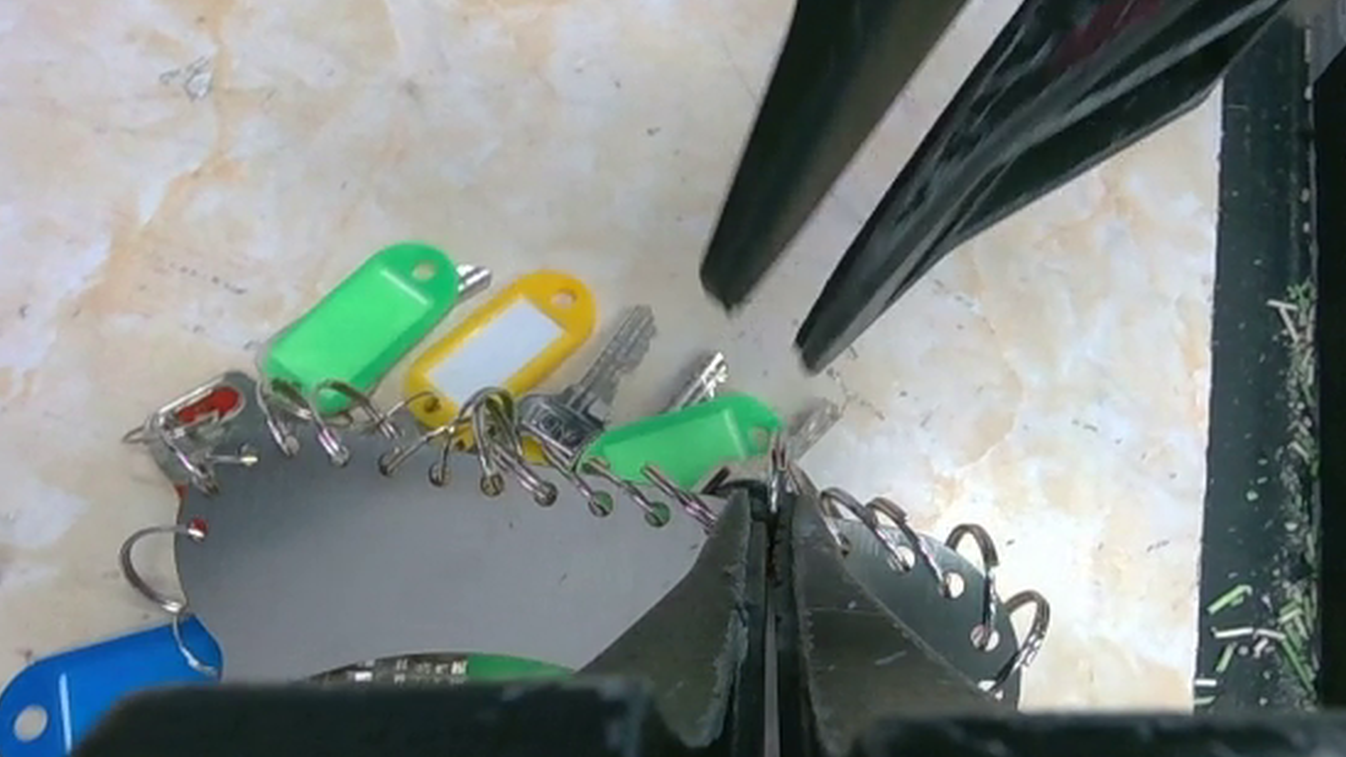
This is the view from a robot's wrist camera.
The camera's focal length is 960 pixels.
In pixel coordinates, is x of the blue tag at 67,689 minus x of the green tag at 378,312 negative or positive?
Negative.
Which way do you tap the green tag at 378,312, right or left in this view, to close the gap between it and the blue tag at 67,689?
Left.
